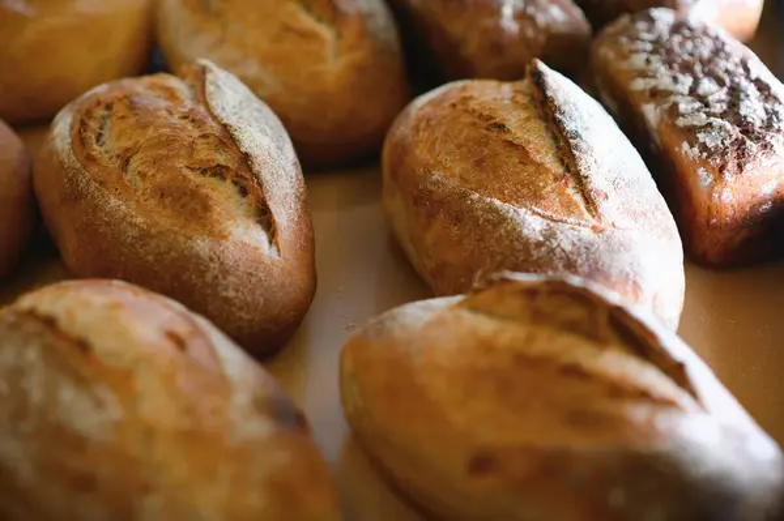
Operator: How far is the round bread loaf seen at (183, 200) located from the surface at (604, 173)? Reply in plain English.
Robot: Best guess: 25.6 centimetres.
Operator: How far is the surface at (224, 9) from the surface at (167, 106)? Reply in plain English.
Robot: Best guess: 12.3 centimetres.
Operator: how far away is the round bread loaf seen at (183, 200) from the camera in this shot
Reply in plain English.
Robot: The round bread loaf seen at (183, 200) sits about 79.0 centimetres away.
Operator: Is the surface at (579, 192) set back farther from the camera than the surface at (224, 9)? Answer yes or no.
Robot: no
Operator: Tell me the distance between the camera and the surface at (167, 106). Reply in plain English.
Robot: The depth is 85.4 centimetres.
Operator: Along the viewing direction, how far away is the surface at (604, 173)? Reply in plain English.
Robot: 81.1 centimetres or so.
